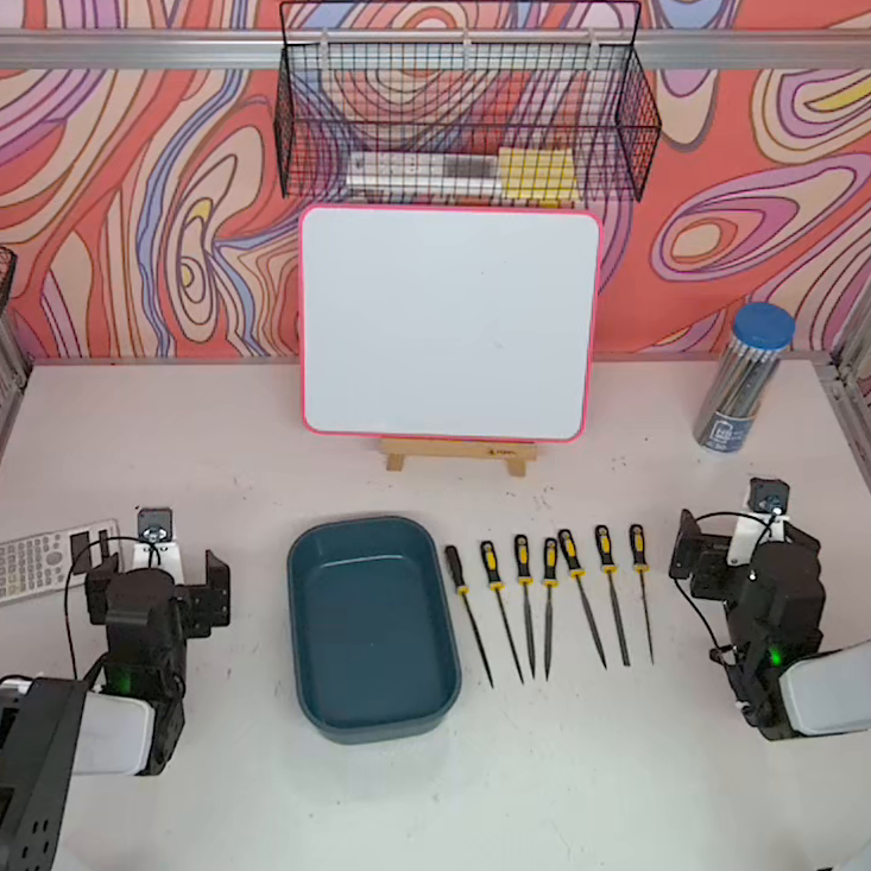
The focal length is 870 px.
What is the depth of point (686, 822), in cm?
84.4
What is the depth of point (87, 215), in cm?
108.6
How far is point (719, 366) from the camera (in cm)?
105.2
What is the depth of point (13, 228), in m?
1.09
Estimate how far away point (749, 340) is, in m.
0.99
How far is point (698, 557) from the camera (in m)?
0.87
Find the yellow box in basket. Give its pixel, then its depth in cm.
(529, 176), 83.5 cm
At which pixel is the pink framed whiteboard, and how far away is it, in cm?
(417, 321), 102.6 cm
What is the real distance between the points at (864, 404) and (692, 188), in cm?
43.0
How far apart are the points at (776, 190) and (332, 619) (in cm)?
74.5
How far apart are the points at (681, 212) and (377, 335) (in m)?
0.42
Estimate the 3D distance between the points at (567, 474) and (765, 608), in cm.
37.3
